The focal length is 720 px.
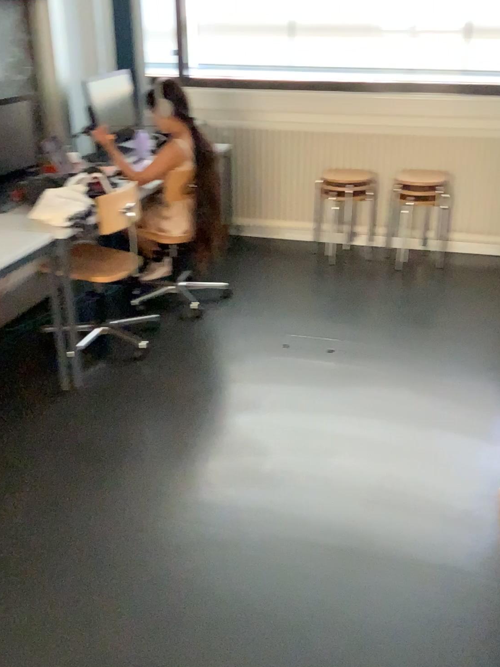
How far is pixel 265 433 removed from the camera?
9.64 feet

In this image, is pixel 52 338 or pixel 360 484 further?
pixel 52 338

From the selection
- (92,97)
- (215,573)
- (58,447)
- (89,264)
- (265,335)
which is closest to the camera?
(215,573)

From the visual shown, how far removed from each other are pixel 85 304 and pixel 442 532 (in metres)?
2.05

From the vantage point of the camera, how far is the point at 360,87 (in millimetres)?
4898

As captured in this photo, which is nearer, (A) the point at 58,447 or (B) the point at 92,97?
(A) the point at 58,447

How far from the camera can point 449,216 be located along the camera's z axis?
4743 mm

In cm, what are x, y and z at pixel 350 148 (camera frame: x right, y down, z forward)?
(70, -128, 496)

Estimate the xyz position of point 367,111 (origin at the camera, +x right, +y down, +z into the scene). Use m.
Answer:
(0.80, -1.50, 4.86)

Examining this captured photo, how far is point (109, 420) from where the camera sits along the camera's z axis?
9.97 ft

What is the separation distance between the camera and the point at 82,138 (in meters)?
4.19

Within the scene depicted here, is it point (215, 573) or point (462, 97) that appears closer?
point (215, 573)

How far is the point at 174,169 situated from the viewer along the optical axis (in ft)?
12.3

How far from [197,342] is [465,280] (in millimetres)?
1831

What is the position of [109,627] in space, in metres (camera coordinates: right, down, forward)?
(-0.39, 0.82, 2.02)

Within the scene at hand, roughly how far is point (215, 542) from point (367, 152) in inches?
132

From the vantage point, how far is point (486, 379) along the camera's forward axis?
10.9 feet

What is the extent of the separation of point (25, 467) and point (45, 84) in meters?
2.33

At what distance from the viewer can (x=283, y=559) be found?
7.45 ft

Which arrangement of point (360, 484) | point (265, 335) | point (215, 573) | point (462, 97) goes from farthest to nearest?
point (462, 97) → point (265, 335) → point (360, 484) → point (215, 573)

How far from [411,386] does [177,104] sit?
6.11 ft

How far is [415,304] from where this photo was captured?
4180mm

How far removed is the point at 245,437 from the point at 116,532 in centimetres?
72
